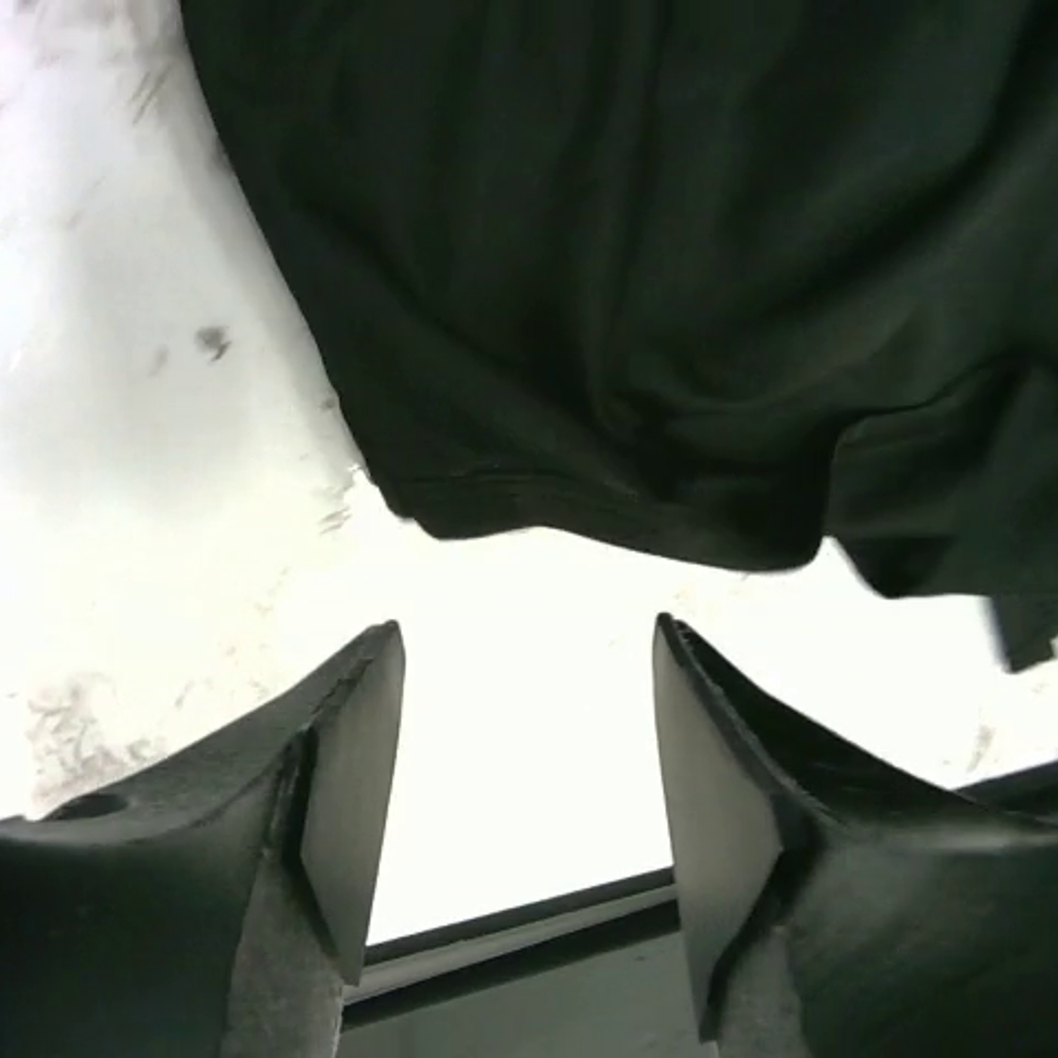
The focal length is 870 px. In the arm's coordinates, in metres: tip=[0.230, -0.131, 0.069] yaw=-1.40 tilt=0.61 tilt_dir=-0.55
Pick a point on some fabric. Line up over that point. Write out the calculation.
Fabric: at (732, 285)
Going straight down, the gripper lands at: (411, 508)
Gap right in the image ≈ 0.078 m
Gap up in the image ≈ 0.046 m
Image right, in the arm's axes = (cos(yaw), sin(yaw)) = (cos(-1.40), sin(-1.40)) = (0.170, -0.985)
Image up, in the arm's axes = (-sin(yaw), cos(yaw)) = (0.985, 0.170)
Move = gap right × image right + gap up × image up = 0.078 × (0.170, -0.985) + 0.046 × (0.985, 0.170) = (0.059, -0.069) m
Goal = tip + move = (0.230, -0.131) + (0.059, -0.069) = (0.289, -0.200) m
Distance to move = √(0.059² + (-0.069)²) = 0.091 m
Lined up already (within 0.02 m)? 0.091 ≥ 0.02, so no
